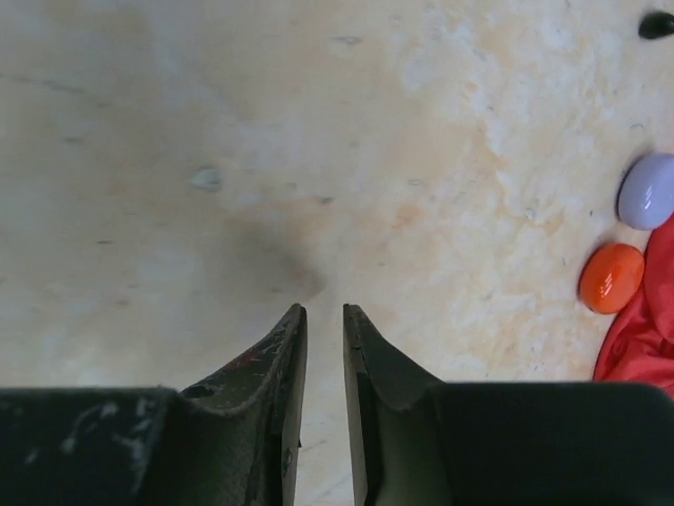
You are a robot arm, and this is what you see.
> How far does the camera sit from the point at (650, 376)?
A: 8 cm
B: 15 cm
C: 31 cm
C: 31 cm
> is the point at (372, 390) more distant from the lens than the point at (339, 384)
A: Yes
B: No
B: No
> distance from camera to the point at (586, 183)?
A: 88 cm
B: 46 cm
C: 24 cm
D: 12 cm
C: 24 cm
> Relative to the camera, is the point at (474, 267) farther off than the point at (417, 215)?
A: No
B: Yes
B: Yes
